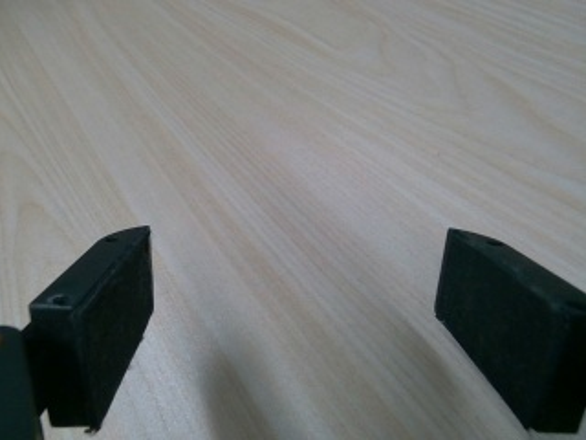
Who's closer to the camera, the surface at (238,395) or the surface at (504,371)? Reply in plain English. -> The surface at (504,371) is closer.
Camera distance of the surface at (367,384)? Report lengths in centimetres. Reply in plain English. -> The depth is 11 centimetres.
Now find how far the surface at (577,191) is from the surface at (367,384). Report lengths in centimetres. Reply in plain English. -> I'd say 9 centimetres.
